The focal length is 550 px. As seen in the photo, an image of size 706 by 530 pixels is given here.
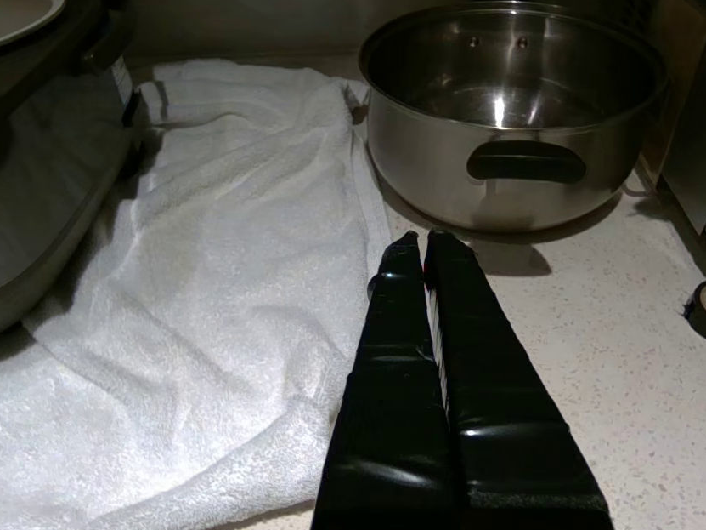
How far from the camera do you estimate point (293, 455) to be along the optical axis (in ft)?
0.978

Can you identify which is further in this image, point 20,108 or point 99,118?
point 99,118

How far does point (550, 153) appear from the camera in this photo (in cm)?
33.3

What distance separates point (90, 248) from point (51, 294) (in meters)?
0.050

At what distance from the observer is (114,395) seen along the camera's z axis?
1.191 ft

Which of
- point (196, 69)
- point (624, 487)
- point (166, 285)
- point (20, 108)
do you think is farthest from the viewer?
point (196, 69)

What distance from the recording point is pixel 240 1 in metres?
0.631

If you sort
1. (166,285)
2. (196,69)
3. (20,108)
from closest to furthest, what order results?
(20,108) → (166,285) → (196,69)

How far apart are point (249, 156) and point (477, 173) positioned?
0.914 feet

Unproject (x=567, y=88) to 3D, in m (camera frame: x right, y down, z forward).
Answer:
(0.214, -0.176, 0.534)

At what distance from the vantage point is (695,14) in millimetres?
410

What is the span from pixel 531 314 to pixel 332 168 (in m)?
0.243

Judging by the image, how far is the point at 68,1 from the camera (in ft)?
1.454

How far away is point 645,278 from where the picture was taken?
0.412 metres

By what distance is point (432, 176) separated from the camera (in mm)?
426

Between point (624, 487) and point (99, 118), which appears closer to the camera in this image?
point (624, 487)

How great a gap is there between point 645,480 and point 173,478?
27.1 centimetres

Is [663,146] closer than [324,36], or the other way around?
[663,146]

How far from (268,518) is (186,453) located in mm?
66

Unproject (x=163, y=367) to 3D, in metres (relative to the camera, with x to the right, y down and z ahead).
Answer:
(-0.126, 0.069, 0.376)

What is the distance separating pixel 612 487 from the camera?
0.987 feet

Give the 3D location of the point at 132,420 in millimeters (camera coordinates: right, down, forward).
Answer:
(-136, 97, 349)

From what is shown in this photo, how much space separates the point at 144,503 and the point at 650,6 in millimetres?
562
